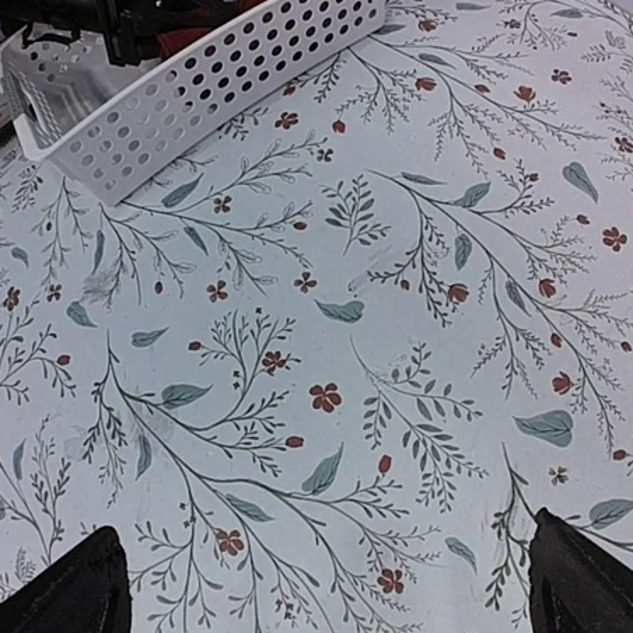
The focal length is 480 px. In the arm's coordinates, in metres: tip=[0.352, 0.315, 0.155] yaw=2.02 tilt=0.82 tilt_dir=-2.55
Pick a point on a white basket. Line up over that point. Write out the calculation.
White basket: pixel (111, 125)
Spot straight below the gripper: (374, 513)
Gap right in the picture ≈ -0.140 m
Gap up in the picture ≈ 0.218 m
Picture right, in the arm's axes = (cos(yaw), sin(yaw)) = (cos(2.02), sin(2.02)) = (-0.434, 0.901)
Picture up, in the arm's axes = (-sin(yaw), cos(yaw)) = (-0.901, -0.434)
Move = gap right × picture right + gap up × picture up = -0.140 × (-0.434, 0.901) + 0.218 × (-0.901, -0.434) = (-0.136, -0.221) m
New position = tip + move = (0.352, 0.315) + (-0.136, -0.221) = (0.216, 0.094) m
Length of the move = √((-0.136)² + (-0.221)²) = 0.259 m
Lined up before the move (within 0.02 m)? 0.259 ≥ 0.02, so no
